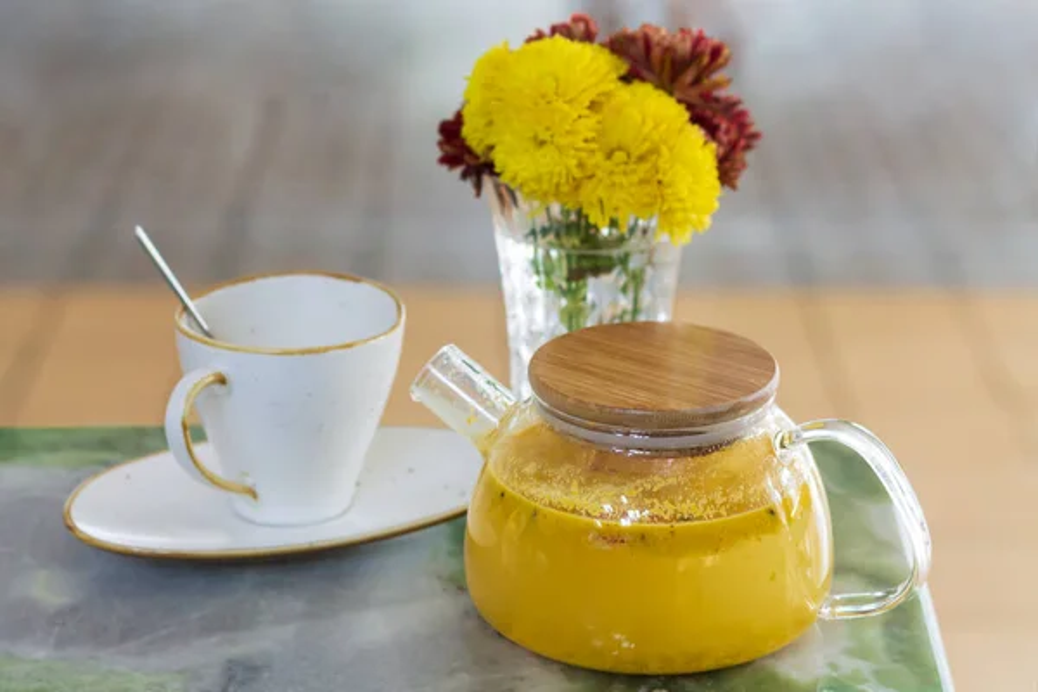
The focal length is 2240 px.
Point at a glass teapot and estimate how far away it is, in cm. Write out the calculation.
Position in the image: (656, 499)
Edges: (412, 395), (921, 576)
Apparent span = √((921 - 412)² + (576 - 395)²) = 540 px
True span ≈ 19.2 cm
Depth = focal length × true span / apparent span = 2240 × 19.2 / 540 = 79.6 cm
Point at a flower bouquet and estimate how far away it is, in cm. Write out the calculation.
Position in the image: (595, 170)
Edges: (516, 388), (647, 25)
Apparent span = √((647 - 516)² + (388 - 25)²) = 386 px
True span ≈ 16.7 cm
Depth = focal length × true span / apparent span = 2240 × 16.7 / 386 = 96.9 cm
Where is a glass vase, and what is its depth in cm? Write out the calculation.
Position in the image: (575, 274)
Edges: (500, 272), (677, 275)
Apparent span = √((677 - 500)² + (275 - 272)²) = 177 px
True span ≈ 8.0 cm
Depth = focal length × true span / apparent span = 2240 × 8.0 / 177 = 101.2 cm
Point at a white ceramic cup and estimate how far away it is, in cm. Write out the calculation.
Position in the image: (286, 390)
Edges: (239, 514), (331, 274)
Apparent span = √((331 - 239)² + (514 - 274)²) = 257 px
True span ≈ 10.3 cm
Depth = focal length × true span / apparent span = 2240 × 10.3 / 257 = 89.8 cm
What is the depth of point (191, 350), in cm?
87.4
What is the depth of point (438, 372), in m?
0.867
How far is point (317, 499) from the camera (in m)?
0.905
